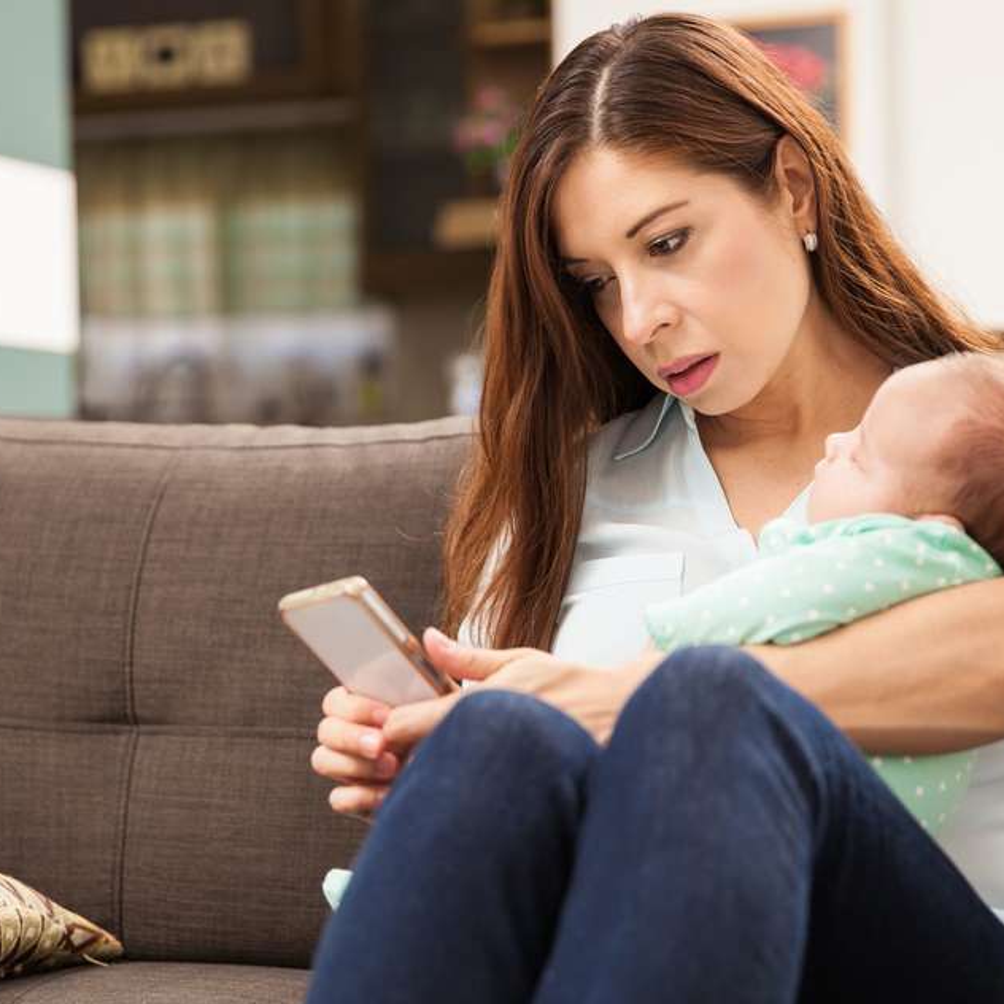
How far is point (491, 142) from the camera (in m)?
4.994
